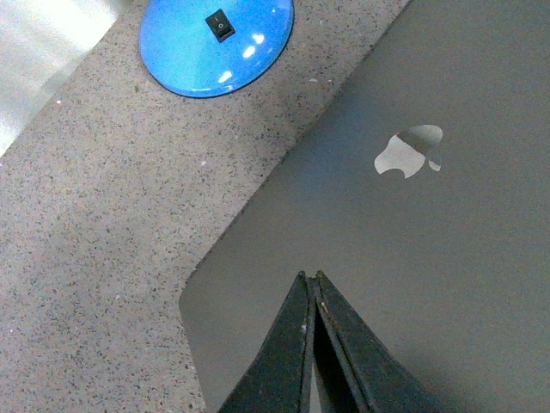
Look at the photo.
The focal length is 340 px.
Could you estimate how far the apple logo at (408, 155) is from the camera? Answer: 9.0 in
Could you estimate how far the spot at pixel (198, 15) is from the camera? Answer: 10.8 in
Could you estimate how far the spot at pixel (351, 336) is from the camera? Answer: 2.9 in
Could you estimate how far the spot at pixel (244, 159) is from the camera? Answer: 10.4 in
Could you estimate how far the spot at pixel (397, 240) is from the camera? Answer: 8.6 in
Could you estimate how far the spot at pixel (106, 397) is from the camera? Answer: 9.7 in
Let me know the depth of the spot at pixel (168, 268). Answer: 10.2 in
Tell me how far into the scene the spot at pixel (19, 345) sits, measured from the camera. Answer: 10.7 in
